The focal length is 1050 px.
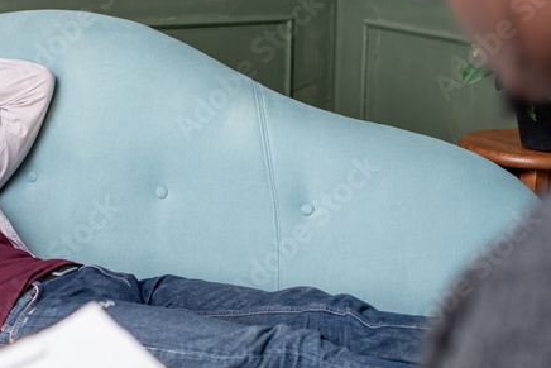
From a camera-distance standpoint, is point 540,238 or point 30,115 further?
point 30,115

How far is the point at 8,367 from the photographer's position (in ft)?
2.73

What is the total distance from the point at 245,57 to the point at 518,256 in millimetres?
3178

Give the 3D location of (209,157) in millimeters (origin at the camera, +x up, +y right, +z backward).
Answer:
(53, -134, -2136)

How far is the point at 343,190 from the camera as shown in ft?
6.72

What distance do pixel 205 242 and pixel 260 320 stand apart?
287 millimetres

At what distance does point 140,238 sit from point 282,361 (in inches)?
22.3

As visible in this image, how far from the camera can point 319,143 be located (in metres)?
2.09

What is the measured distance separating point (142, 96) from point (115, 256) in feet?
1.10

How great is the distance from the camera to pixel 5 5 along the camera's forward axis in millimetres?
3187

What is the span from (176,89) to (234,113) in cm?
14

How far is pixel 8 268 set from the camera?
1970 millimetres

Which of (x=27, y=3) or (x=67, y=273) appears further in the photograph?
(x=27, y=3)

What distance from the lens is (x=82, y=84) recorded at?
7.37 feet

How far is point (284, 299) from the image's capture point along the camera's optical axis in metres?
1.94

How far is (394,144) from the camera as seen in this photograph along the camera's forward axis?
6.75ft

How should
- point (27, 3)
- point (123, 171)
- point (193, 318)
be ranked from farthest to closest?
point (27, 3) > point (123, 171) > point (193, 318)

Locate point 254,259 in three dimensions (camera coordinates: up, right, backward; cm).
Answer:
(-15, -4, -208)

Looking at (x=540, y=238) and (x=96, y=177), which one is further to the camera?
(x=96, y=177)

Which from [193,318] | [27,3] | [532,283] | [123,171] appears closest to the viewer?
[532,283]

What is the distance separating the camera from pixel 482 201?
6.47 ft

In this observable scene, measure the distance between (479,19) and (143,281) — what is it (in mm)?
1559

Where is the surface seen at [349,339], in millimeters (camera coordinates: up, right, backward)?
(-263, 125, -1792)
